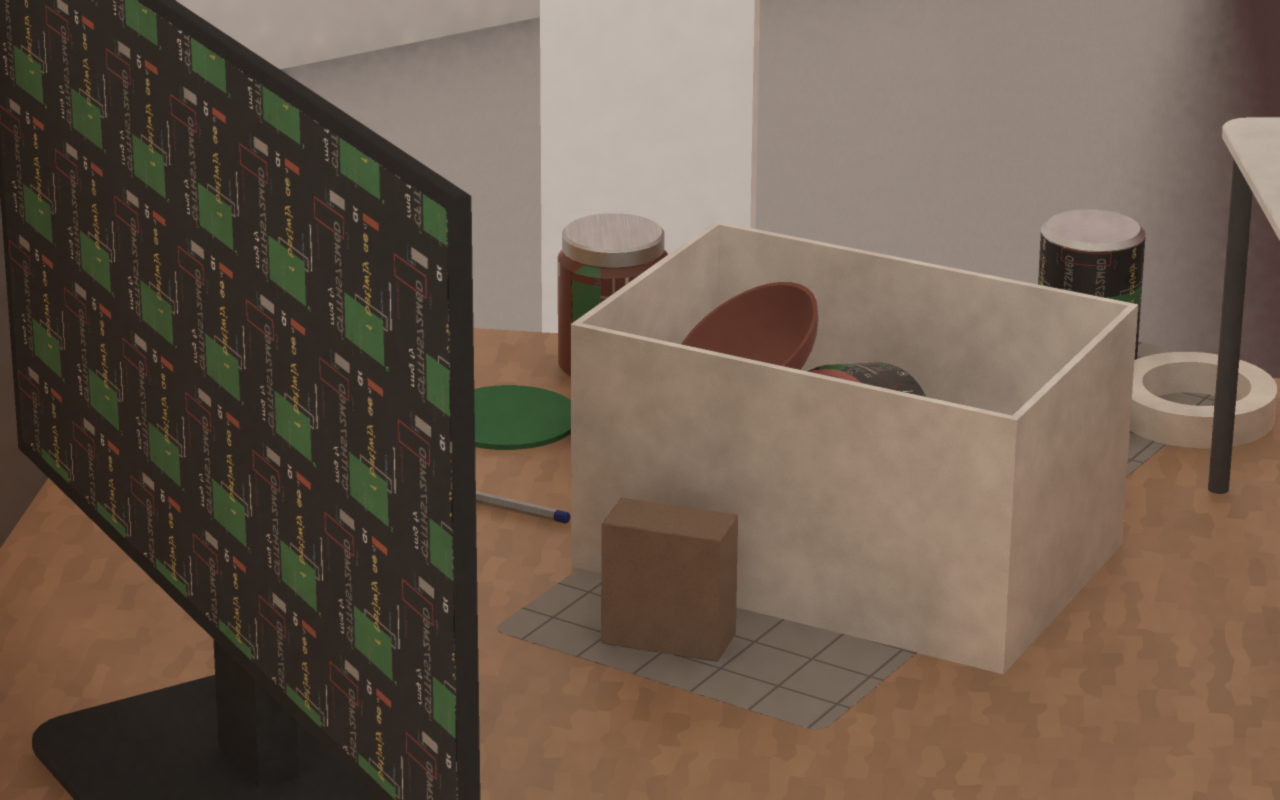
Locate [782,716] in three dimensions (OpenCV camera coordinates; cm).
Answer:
(8.5, 18.8, 215.3)

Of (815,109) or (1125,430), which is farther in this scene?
(815,109)

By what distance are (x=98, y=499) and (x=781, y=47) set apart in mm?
4068

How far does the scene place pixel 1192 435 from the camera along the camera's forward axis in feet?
8.189

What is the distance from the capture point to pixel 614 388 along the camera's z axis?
2.263 meters

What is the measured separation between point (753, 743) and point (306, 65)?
13.233ft

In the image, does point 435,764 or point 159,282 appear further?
point 159,282

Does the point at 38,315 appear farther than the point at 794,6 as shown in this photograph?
No

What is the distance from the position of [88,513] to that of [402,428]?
1.575 feet

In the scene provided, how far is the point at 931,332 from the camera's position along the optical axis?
236.8 centimetres

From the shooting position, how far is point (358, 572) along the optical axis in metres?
1.840

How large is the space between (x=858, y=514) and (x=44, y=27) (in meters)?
0.569

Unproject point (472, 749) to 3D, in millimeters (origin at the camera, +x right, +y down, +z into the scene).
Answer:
(-82, 171, 1775)

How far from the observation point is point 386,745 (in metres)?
1.856

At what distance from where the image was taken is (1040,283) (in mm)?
2589

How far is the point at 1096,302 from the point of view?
2.303 m

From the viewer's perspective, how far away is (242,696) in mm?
2048
